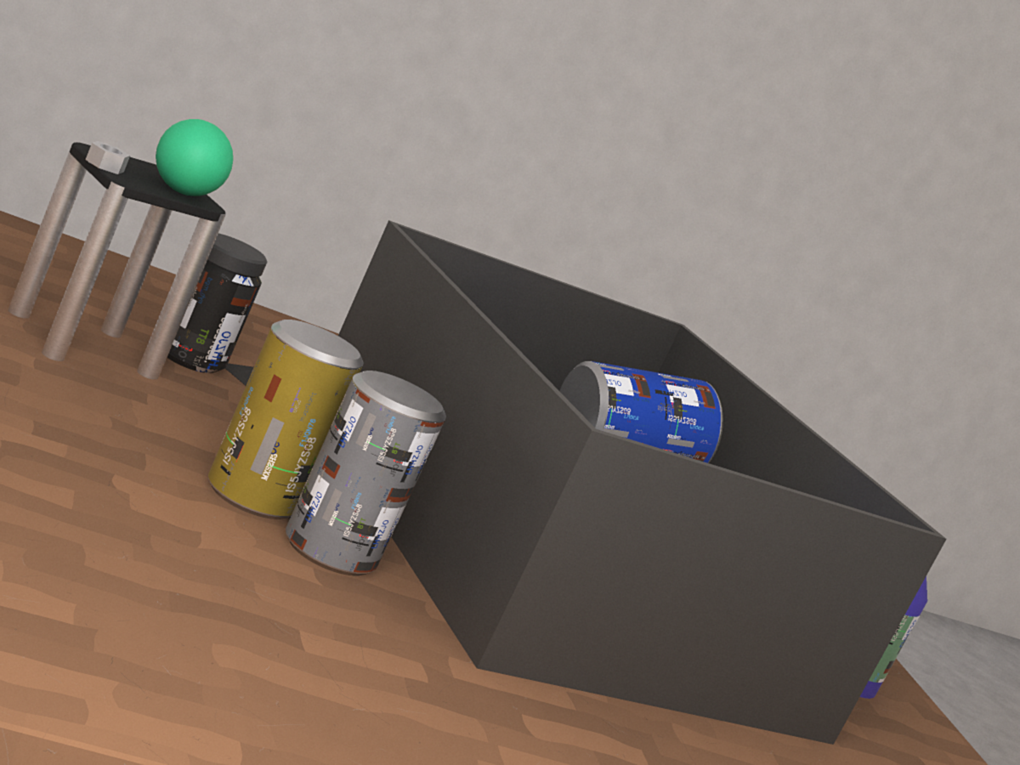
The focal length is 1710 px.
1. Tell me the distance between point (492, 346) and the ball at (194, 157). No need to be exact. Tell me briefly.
Approximately 0.3 m.
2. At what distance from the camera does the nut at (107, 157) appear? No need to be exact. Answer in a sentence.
Its depth is about 1.2 m.
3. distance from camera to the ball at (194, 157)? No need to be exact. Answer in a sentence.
The camera is 1.2 m from the ball at (194, 157).
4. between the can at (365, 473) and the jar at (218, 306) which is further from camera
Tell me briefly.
Looks like the jar.
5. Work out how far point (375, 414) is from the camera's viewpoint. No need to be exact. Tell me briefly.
Roughly 1.1 m.
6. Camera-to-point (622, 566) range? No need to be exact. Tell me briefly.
About 1.1 m from the camera.
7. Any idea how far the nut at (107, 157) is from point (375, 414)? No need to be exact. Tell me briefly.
0.3 m
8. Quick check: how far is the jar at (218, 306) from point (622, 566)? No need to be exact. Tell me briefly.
Best guess: 0.4 m.
